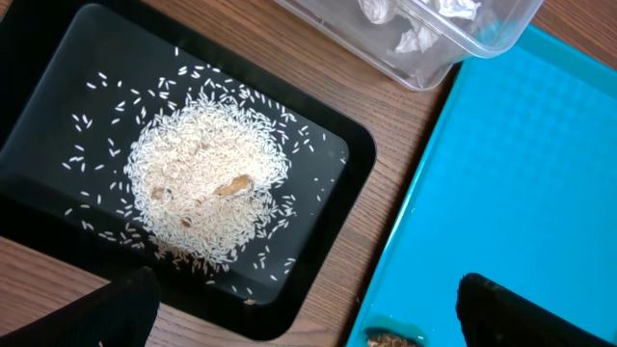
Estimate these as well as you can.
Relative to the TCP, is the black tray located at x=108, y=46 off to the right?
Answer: No
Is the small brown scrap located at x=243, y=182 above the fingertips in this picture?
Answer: Yes.
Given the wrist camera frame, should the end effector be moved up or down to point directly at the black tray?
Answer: Up in the wrist-cam view.
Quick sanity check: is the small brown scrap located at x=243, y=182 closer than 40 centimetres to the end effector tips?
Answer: Yes
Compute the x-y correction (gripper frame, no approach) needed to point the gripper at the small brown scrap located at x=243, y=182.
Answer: It's 5.4 centimetres left and 4.8 centimetres down in the gripper's frame.
